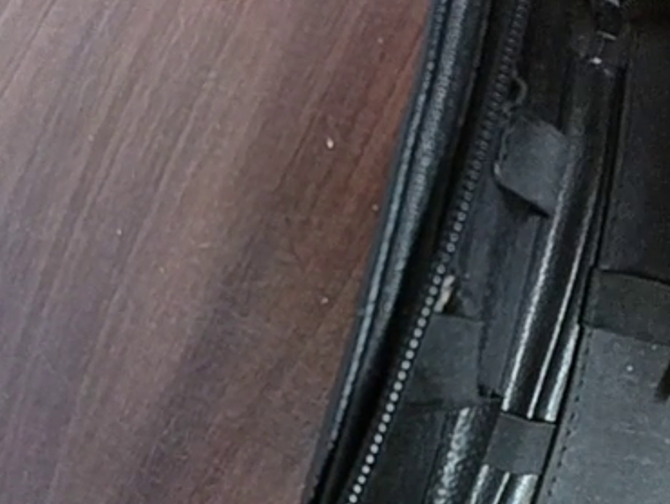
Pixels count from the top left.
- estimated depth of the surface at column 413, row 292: 3.5 inches
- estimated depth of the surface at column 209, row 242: 8.7 inches
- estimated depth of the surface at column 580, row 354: 7.0 inches
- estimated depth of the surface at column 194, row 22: 9.2 inches
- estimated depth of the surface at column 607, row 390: 6.9 inches
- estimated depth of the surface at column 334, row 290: 8.2 inches
